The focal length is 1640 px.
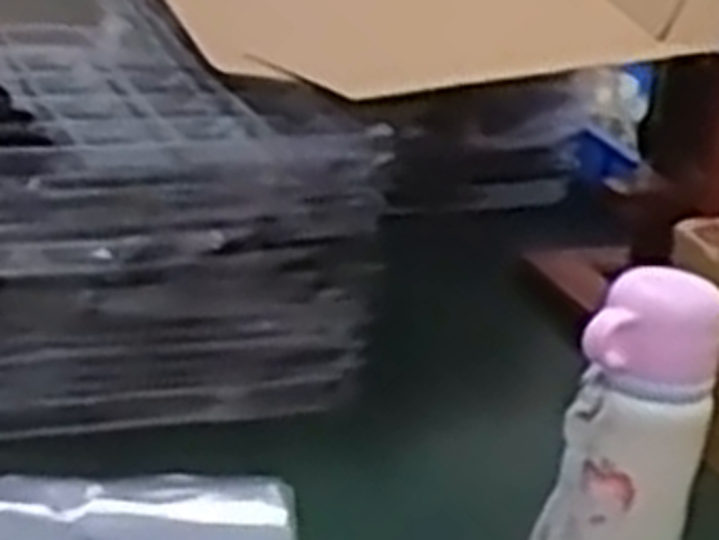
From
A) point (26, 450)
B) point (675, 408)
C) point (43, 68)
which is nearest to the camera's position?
point (675, 408)

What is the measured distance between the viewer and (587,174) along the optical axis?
1.687 m

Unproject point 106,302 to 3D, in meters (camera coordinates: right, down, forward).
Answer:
(-0.173, 0.022, 1.117)

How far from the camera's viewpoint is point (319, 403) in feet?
3.910

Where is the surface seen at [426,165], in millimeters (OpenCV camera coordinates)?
(64, -100, 1586)

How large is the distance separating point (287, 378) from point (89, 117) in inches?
9.66

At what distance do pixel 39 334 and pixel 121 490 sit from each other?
0.461ft

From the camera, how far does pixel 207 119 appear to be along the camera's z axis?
1221mm

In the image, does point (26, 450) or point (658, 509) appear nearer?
point (658, 509)

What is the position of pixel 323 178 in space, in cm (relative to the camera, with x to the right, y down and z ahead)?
(-2.5, -6.4, 114.5)

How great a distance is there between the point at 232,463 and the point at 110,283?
14.9 centimetres

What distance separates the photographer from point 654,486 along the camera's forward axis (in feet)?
3.045

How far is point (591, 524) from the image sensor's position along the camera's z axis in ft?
3.076

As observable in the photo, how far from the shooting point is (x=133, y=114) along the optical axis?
3.990 feet

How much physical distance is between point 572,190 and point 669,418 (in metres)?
0.785

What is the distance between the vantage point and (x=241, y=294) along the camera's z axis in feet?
3.770

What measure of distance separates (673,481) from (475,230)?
0.643 metres

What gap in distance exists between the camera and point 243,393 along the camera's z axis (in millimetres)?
1162

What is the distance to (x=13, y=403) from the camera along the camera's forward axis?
1113mm

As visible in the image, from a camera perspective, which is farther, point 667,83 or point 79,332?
point 667,83

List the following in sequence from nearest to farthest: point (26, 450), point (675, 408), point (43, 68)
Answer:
point (675, 408) → point (26, 450) → point (43, 68)

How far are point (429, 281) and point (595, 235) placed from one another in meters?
0.155
